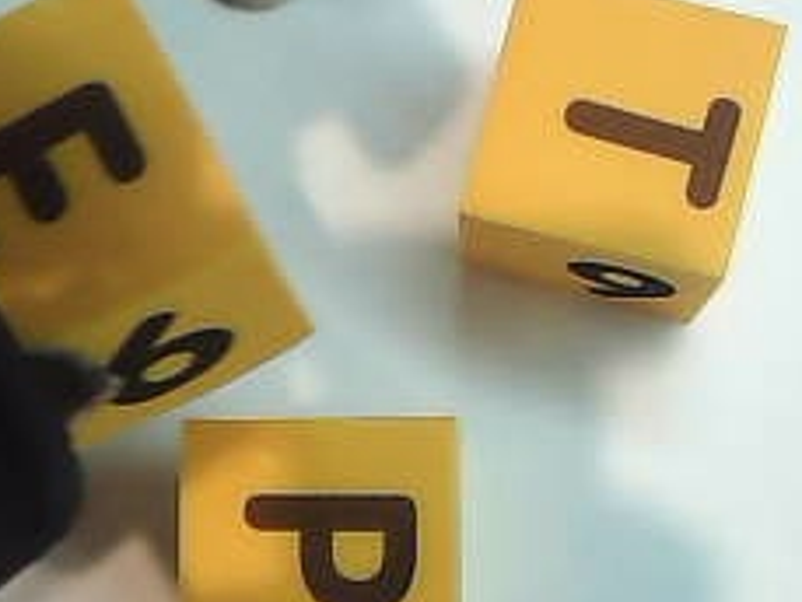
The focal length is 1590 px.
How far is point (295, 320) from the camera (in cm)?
25.4
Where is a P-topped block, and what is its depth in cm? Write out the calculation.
Location: (320, 551)
Edges: (180, 556), (457, 556)
Size in pixels = 457 − 180 = 277 px
Physical size ≈ 5.0 cm
Depth = focal length × physical size / size in pixels = 1590 × 5.0 / 277 = 28.7 cm
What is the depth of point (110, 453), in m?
0.340
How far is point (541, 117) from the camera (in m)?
0.296
